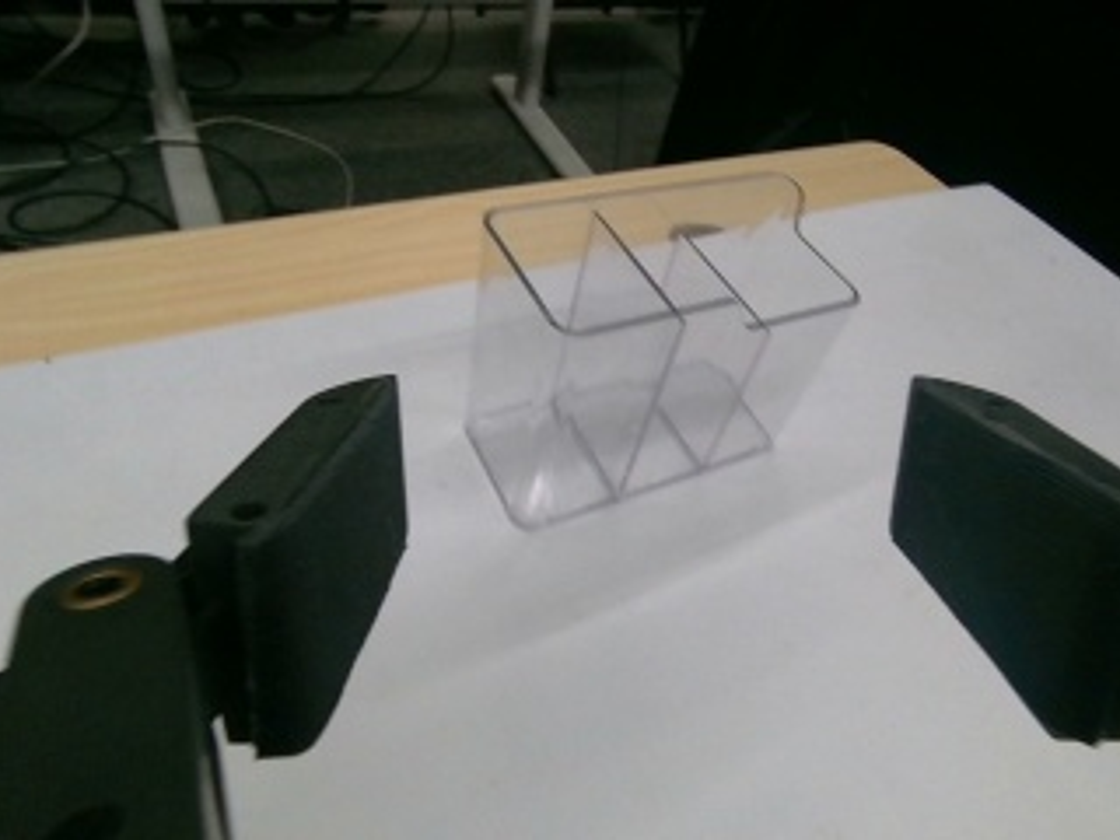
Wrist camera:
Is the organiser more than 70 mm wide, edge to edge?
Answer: Yes.
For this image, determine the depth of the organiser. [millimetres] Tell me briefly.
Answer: Approximately 245 mm.
